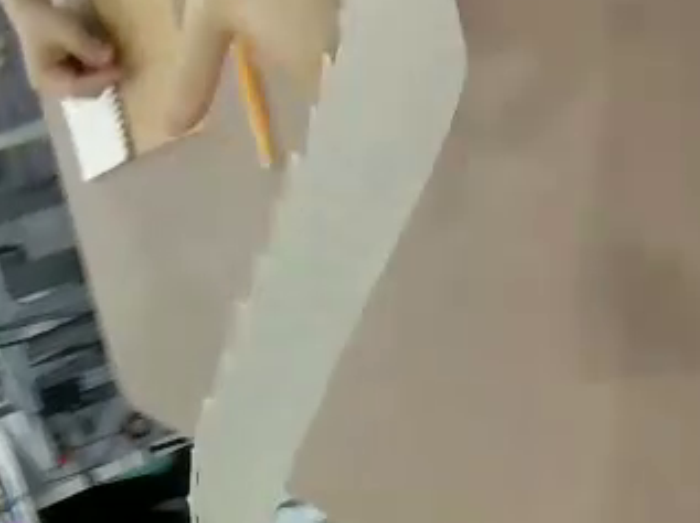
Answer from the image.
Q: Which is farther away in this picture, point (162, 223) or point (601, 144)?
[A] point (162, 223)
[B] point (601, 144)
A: [A] point (162, 223)
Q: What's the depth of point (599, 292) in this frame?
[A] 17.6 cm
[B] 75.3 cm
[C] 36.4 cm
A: [C] 36.4 cm
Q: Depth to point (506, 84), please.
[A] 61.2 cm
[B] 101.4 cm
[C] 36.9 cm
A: [C] 36.9 cm
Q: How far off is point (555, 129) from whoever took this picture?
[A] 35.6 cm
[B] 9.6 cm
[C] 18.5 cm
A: [A] 35.6 cm
